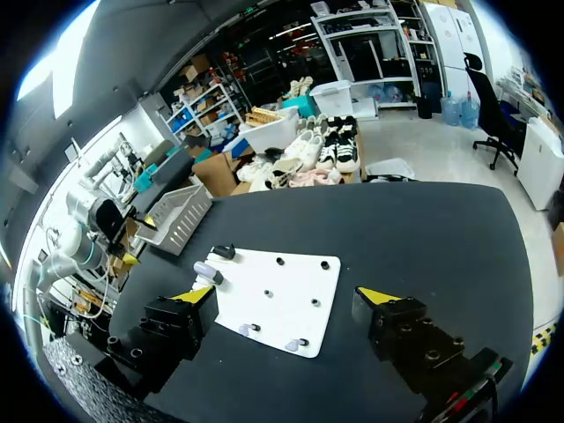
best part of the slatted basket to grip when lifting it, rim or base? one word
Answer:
Rim
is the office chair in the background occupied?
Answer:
No, nobody is sitting in it.
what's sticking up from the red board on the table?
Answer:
The board is white, not red, and it has small dark pegs and a few greyish pieces on it.
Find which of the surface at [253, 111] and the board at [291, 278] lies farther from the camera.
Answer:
surface at [253, 111]
